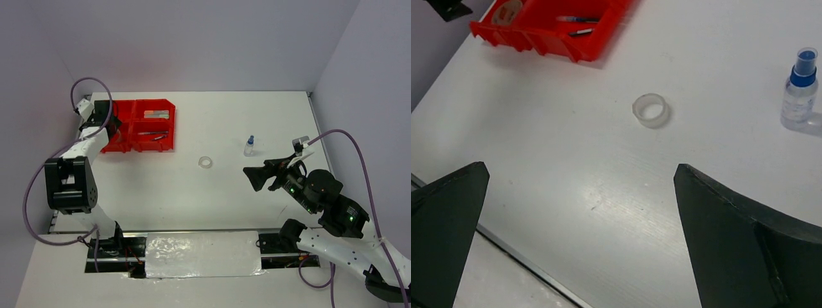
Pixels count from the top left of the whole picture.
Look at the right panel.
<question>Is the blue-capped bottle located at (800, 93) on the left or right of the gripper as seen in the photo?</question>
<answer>Right.</answer>
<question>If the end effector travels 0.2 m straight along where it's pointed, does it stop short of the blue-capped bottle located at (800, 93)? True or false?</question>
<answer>False.</answer>
